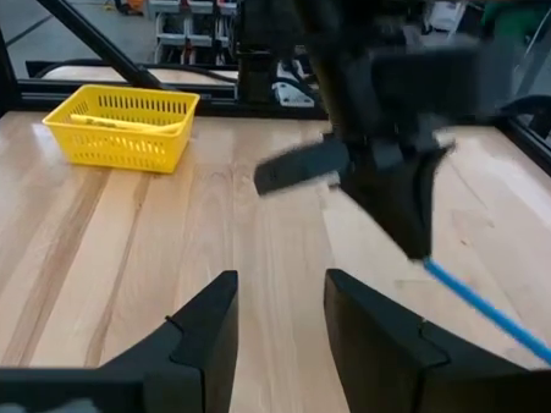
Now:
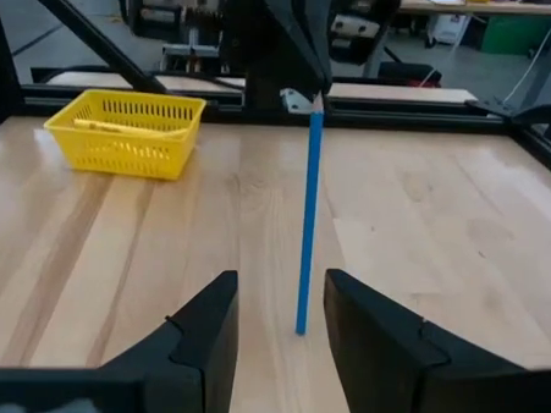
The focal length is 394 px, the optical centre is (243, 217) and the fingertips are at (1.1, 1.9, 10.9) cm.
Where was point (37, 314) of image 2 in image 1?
[39, 307]
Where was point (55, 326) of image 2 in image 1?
[56, 320]
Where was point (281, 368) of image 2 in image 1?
[274, 358]
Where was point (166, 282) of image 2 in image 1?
[163, 273]
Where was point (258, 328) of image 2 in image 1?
[252, 318]
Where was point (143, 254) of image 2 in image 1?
[140, 246]
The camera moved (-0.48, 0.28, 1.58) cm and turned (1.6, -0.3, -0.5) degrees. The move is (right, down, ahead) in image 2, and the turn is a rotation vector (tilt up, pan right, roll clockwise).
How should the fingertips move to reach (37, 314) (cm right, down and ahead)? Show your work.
Match in image 1: (39, 307)
Lens distortion: small
Without the rotation = (39, 307) rotated by (-1.6, 0.3, 0.5) degrees = (39, 317)
Shift in y = 317 - 314 = 3 px, too small to triangulate
Depth by eye: about 29.0 cm
Right of the camera: about -15.3 cm
Down from the camera: about 7.3 cm
From the fingertips = (right, down, depth) - fingertips = (-15.3, 7.3, 29.0) - (1.1, 1.9, 10.9) = (-16.4, 5.4, 18.1) cm
Between the fingers? no
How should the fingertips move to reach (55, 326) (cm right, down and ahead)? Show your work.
Match in image 1: (56, 320)
Lens distortion: small
Without the rotation = (56, 320) rotated by (-1.6, 0.3, 0.5) degrees = (56, 330)
Shift in y = 330 - 326 = 4 px, too small to triangulate
Depth by eye: about 28.2 cm
Right of the camera: about -13.6 cm
Down from the camera: about 7.9 cm
From the fingertips = (right, down, depth) - fingertips = (-13.6, 7.9, 28.2) - (1.1, 1.9, 10.9) = (-14.7, 6.0, 17.3) cm
Between the fingers? no
